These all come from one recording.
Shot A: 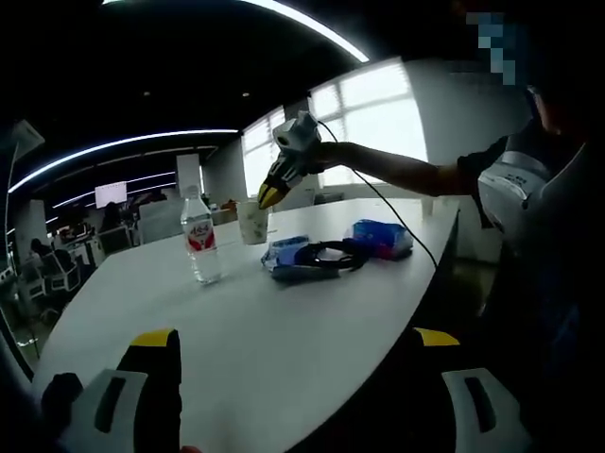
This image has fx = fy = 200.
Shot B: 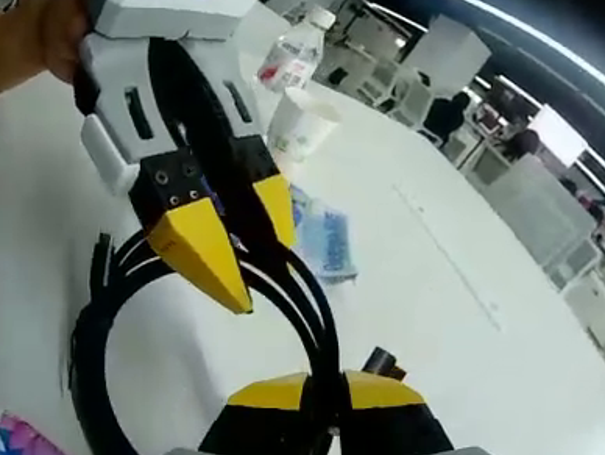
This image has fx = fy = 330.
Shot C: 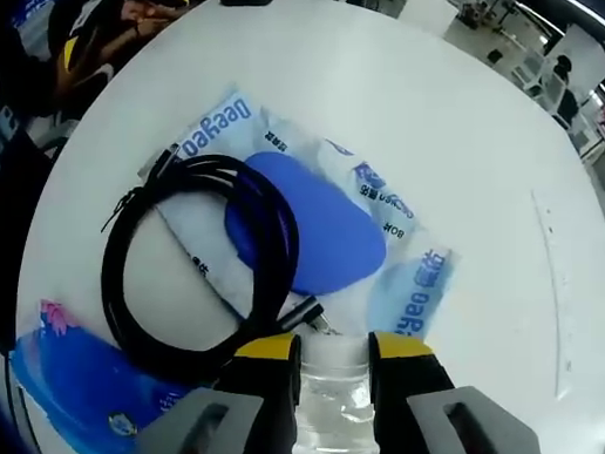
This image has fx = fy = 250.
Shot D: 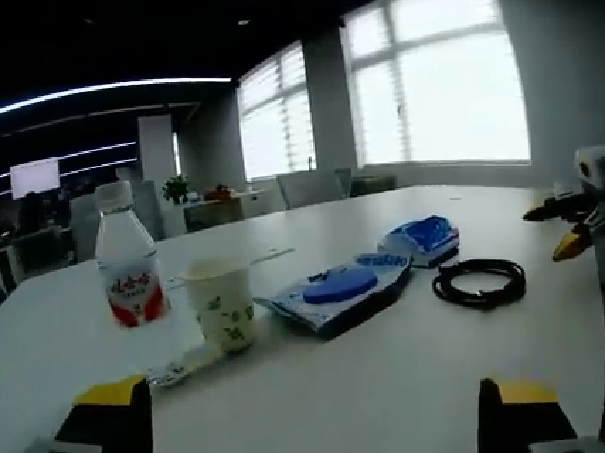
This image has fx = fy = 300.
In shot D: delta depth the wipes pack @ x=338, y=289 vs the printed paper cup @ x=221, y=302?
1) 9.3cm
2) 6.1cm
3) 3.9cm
1) 9.3cm
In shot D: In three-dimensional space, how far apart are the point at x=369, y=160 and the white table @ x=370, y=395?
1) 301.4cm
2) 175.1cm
1) 301.4cm
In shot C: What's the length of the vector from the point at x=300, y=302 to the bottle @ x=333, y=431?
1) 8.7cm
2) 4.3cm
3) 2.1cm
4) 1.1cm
1) 8.7cm
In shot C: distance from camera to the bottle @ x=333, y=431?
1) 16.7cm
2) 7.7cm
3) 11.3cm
3) 11.3cm
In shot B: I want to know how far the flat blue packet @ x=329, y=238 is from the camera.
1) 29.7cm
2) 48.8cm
1) 29.7cm
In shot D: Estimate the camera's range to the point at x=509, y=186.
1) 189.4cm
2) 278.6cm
1) 189.4cm
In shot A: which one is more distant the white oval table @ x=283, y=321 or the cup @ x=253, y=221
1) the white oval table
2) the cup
2) the cup
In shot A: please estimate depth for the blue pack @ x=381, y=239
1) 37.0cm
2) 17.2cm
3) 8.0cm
1) 37.0cm
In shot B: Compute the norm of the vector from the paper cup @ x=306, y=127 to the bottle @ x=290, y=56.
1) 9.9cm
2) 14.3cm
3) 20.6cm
1) 9.9cm
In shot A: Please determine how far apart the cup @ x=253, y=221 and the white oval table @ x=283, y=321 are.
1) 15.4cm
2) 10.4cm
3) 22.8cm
3) 22.8cm
